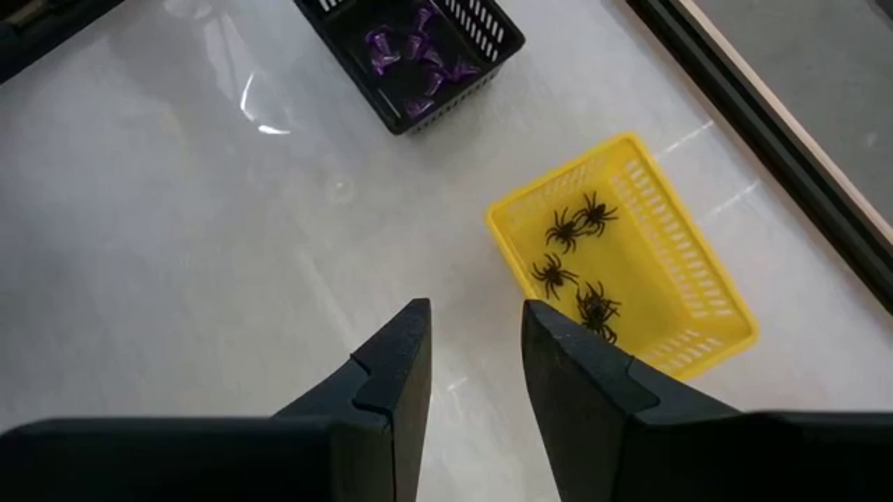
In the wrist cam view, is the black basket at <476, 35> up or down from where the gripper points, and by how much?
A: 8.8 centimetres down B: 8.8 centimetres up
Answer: B
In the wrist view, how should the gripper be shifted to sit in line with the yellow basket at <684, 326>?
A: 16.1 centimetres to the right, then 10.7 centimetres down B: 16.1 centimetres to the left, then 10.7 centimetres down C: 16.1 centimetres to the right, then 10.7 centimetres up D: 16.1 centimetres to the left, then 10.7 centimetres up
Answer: A
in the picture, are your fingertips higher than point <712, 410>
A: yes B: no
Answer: A
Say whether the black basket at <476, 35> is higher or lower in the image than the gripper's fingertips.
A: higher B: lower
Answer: A
